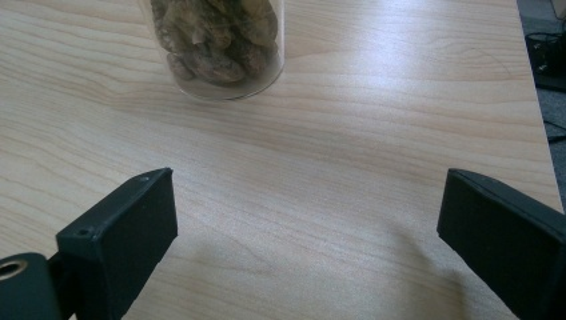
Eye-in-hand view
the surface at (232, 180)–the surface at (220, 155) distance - 1.5 centimeters
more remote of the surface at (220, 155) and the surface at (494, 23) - the surface at (494, 23)
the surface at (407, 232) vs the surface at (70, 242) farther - the surface at (407, 232)
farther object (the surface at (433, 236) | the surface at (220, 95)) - the surface at (220, 95)
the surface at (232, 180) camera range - 12.2 centimeters
